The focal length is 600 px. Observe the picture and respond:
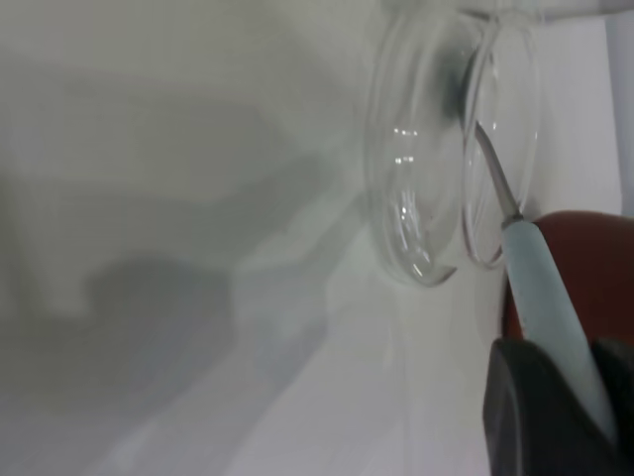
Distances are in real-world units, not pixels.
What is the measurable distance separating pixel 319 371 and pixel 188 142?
74mm

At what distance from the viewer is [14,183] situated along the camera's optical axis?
0.079 meters

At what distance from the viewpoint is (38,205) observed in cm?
8.3

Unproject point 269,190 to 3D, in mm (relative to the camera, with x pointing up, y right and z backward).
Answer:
(11, -11, -124)

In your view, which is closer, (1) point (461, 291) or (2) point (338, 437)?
(2) point (338, 437)

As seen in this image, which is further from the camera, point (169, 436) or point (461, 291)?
point (461, 291)

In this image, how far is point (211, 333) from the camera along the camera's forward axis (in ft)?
0.381

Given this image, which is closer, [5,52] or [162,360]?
[5,52]

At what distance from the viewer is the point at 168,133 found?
0.100 meters

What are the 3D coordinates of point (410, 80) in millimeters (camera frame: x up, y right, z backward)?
(46, 24, -172)

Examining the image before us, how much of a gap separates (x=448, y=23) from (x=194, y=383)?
0.135m

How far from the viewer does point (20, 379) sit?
85 mm

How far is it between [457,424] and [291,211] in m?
0.170

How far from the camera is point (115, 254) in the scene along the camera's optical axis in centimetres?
9.5

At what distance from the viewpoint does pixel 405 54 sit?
166mm

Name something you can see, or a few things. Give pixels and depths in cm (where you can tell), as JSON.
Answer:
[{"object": "lid", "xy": [426, 178], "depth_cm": 19.1}, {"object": "spoon", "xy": [555, 317]}]

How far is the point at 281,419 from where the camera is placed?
0.142m

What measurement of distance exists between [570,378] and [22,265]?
0.088 meters
